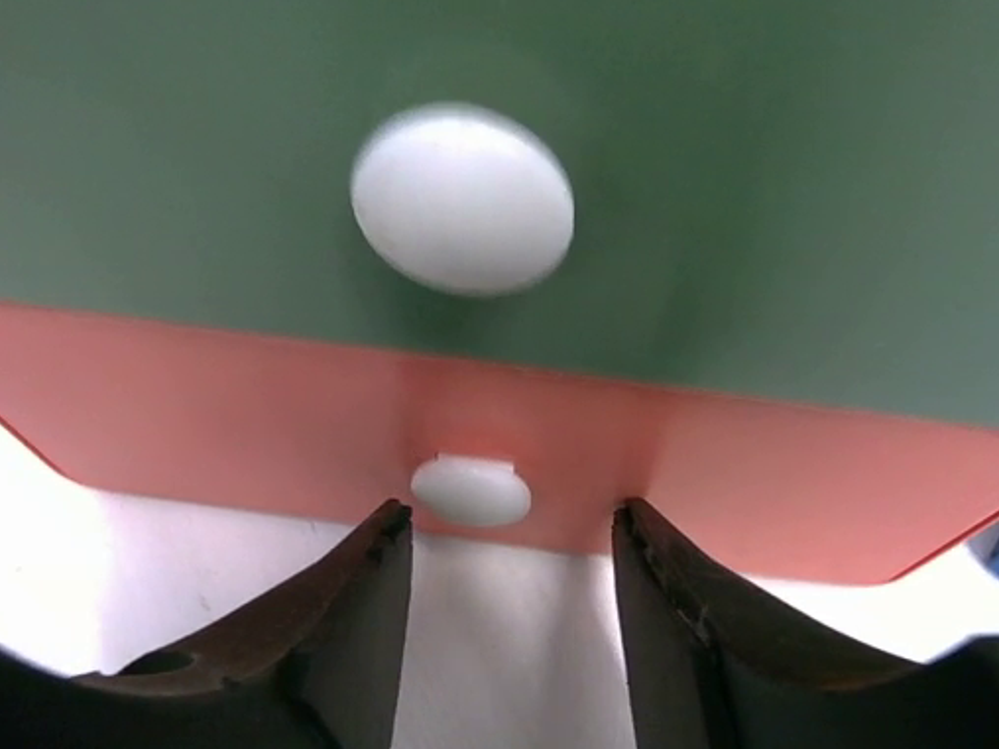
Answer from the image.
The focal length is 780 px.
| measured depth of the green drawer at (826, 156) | 6.6 cm |
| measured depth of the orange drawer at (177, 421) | 13.1 cm |
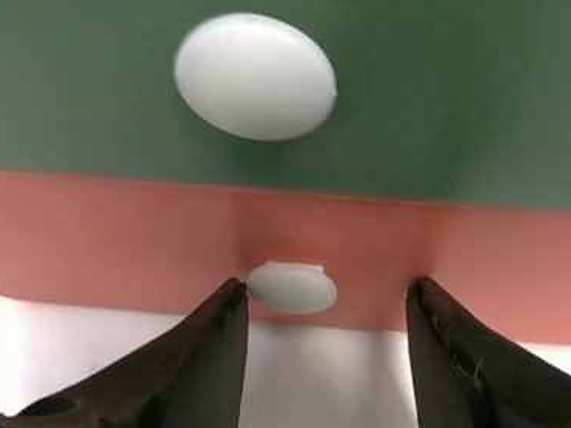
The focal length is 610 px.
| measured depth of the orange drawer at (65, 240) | 13.9 cm |
